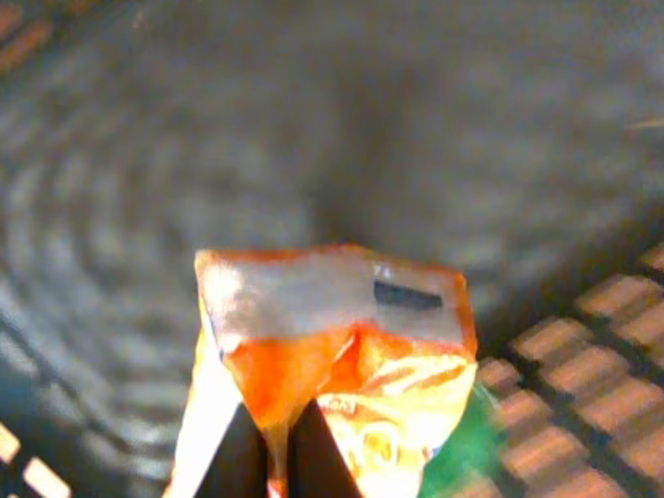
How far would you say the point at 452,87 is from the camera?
0.235 m

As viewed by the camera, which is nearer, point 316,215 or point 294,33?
point 294,33

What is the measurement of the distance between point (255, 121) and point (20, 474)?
192 millimetres

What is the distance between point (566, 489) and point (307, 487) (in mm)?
169

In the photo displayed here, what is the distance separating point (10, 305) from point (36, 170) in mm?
67

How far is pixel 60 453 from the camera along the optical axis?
0.249 metres

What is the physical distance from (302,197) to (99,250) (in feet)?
0.316

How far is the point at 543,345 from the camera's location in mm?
250

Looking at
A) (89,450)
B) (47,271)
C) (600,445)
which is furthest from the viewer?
(89,450)

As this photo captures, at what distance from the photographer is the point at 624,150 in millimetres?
255

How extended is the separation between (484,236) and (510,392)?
73 mm

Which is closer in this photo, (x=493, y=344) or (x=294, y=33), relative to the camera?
(x=294, y=33)

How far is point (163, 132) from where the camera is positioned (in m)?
0.220

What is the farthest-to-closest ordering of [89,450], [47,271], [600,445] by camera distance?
[89,450] > [47,271] > [600,445]

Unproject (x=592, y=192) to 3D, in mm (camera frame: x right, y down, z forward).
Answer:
(123, -27, 260)

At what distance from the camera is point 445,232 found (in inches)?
10.07

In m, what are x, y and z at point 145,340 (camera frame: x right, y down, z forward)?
(-0.091, 0.045, 0.248)

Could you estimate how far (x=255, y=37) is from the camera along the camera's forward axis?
0.705 ft

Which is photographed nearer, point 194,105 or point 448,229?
point 194,105

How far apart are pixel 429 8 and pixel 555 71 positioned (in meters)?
0.064

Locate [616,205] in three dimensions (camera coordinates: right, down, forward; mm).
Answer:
(136, -21, 264)

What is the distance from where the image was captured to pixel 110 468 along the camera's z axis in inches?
10.37

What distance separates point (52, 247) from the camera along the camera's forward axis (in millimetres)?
228
